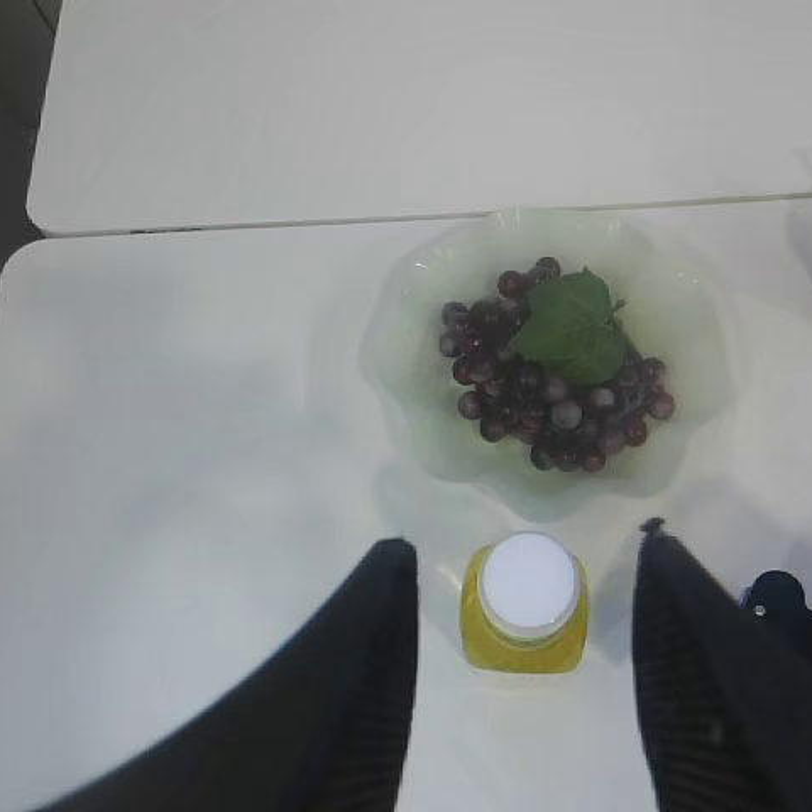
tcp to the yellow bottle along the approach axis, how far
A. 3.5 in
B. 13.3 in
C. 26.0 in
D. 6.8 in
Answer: D.
